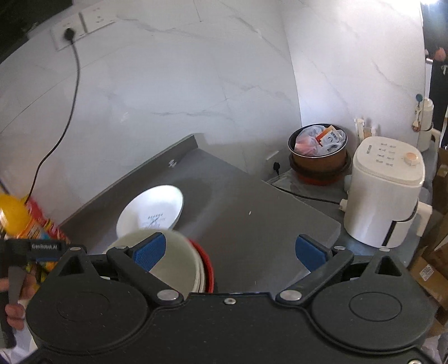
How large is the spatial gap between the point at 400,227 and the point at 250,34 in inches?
30.05

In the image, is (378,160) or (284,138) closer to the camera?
(378,160)

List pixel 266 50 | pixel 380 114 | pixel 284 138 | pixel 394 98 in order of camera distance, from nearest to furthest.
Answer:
1. pixel 394 98
2. pixel 380 114
3. pixel 266 50
4. pixel 284 138

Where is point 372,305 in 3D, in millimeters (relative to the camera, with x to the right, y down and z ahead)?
(42, 36, 43)

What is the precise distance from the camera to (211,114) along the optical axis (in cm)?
65.3

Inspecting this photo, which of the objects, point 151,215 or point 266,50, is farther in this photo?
point 266,50

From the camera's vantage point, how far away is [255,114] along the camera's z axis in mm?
762

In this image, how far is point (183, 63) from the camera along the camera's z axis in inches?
20.73

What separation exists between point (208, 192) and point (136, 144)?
266 millimetres

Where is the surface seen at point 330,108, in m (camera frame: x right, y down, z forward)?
(0.420, -0.319, 0.763)

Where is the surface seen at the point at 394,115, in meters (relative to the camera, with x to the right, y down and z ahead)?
(0.580, -0.245, 0.539)

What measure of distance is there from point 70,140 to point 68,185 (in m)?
0.128

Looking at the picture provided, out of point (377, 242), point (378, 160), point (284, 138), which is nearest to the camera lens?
point (378, 160)

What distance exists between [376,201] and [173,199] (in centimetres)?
46.0

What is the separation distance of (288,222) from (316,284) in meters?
0.292

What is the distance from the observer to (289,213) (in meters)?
0.357

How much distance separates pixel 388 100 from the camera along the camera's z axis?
0.532 meters

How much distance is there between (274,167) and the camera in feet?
3.025

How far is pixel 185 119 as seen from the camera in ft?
1.991

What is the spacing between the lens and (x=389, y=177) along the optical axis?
1.135 feet

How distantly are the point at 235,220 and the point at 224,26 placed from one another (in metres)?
0.605

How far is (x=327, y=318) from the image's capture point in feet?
0.142

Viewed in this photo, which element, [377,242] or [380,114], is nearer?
[377,242]
